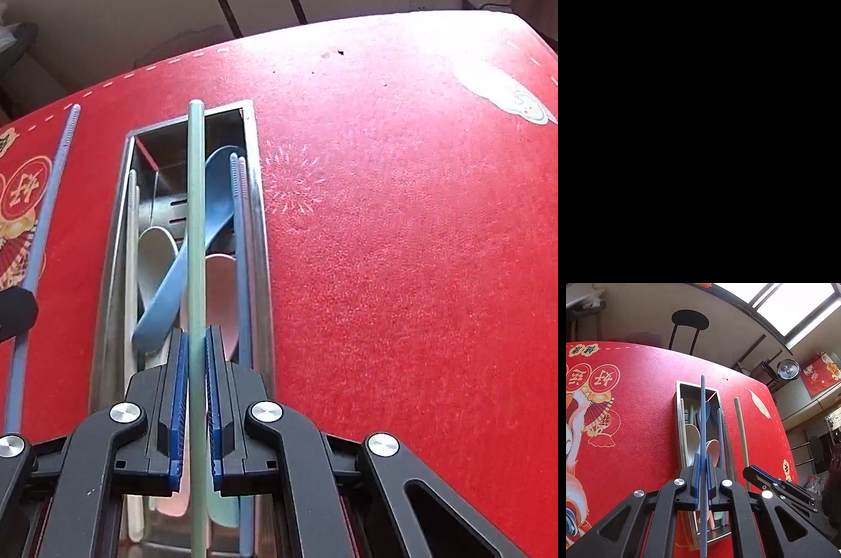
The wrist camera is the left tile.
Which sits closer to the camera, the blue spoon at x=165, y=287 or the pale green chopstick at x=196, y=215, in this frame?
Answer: The pale green chopstick.
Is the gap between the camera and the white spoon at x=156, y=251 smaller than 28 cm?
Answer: Yes.
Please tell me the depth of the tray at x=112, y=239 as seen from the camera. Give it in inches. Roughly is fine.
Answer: 8 in.
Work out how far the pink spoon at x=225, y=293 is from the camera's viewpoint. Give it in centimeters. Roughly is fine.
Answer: 19 cm.
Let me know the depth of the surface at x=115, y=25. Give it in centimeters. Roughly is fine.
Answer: 82 cm.
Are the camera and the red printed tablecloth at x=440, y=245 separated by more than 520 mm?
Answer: No.
